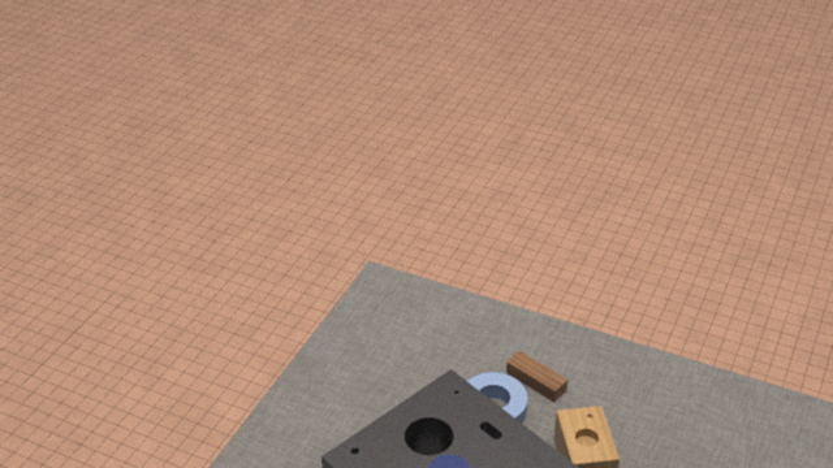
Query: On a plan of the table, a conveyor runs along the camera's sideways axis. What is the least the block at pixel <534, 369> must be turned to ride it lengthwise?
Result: Around 42°.
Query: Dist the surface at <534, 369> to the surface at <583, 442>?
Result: Around 11 cm.
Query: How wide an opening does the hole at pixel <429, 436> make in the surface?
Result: Around 4 cm.
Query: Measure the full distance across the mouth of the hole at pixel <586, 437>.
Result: Around 2 cm.
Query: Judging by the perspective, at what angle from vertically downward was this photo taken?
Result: Around 51°.
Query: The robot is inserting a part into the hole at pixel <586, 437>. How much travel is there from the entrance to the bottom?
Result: Around 1 cm.
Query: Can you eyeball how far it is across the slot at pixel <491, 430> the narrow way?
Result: Around 1 cm.
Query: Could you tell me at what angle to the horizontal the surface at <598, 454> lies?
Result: Around 2°.
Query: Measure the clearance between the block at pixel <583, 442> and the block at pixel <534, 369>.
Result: Around 4 cm.
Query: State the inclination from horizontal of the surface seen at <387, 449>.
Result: Around 0°.
